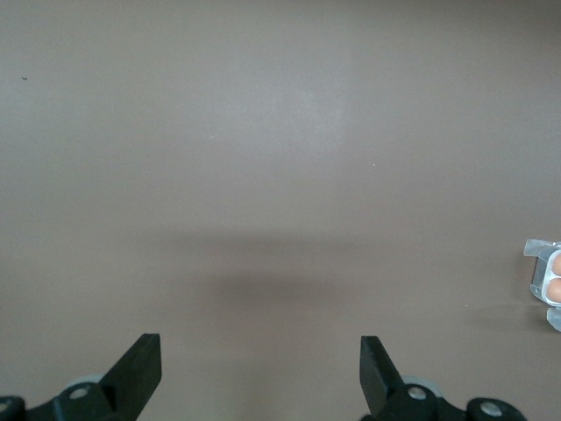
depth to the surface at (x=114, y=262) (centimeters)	59
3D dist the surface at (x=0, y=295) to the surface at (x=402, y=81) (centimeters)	79
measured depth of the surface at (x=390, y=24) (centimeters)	54
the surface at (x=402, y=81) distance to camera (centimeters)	55
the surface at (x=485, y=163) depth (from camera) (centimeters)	57
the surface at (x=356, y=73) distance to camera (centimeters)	55
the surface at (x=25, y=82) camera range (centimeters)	55
